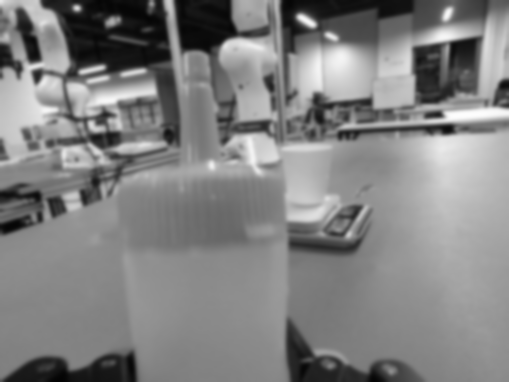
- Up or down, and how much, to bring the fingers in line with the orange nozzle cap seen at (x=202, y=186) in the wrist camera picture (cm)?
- 7.4cm up
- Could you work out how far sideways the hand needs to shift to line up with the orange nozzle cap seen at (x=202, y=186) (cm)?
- 0.4cm left
